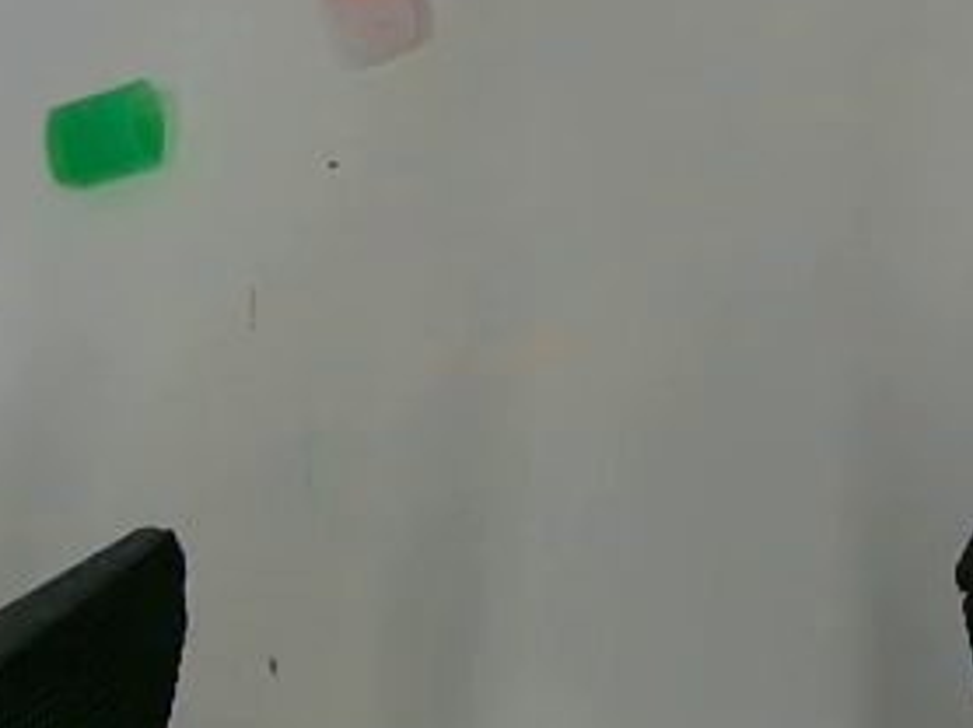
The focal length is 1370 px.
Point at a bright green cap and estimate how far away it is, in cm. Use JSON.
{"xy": [106, 138], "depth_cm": 39.0}
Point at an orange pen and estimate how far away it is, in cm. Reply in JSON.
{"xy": [376, 15], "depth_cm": 38.9}
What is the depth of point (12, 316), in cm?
39.0
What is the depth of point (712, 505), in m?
0.31
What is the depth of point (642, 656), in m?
0.30
